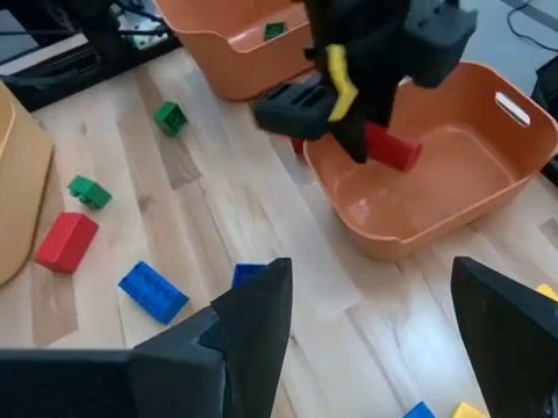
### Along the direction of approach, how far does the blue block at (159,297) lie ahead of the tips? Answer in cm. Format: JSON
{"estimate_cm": 21.1}

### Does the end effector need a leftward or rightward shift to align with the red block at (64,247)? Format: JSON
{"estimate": "left"}

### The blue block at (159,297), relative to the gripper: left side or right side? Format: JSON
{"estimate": "left"}

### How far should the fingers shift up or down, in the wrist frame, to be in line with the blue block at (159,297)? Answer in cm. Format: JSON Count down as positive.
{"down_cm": 14.8}

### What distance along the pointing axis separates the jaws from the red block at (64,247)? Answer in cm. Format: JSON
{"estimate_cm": 26.2}

